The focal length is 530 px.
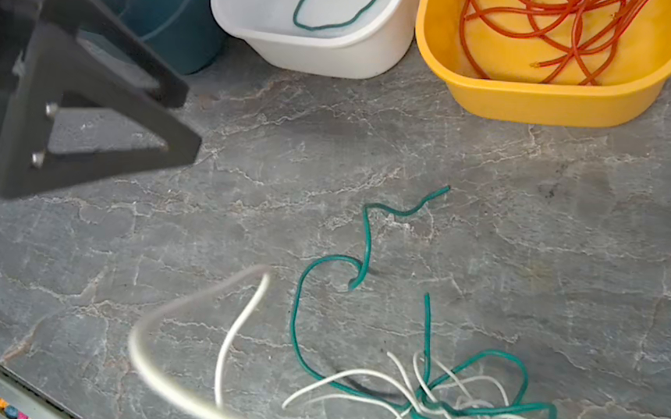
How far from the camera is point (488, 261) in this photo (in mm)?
331

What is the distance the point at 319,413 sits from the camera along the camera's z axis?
34.4 cm

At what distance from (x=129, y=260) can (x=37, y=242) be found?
10.6 centimetres

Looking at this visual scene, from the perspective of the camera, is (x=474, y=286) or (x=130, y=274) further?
(x=130, y=274)

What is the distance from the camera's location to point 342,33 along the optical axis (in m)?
0.431

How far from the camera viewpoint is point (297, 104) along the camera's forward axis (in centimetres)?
42.9

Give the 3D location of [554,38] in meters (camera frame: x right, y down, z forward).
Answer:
(0.157, -0.115, 0.353)

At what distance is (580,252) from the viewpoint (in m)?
0.310

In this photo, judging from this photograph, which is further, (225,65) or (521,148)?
(225,65)

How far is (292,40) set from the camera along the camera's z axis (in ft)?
1.196

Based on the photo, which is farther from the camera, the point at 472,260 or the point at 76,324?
the point at 76,324

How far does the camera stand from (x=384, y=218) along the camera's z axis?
0.368m

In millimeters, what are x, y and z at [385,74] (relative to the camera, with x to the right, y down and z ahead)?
(41, -101, 404)

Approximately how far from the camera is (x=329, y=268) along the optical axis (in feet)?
1.223

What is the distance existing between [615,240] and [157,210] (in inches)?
13.59

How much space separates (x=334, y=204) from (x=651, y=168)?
0.697 ft

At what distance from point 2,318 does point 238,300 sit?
0.222 m
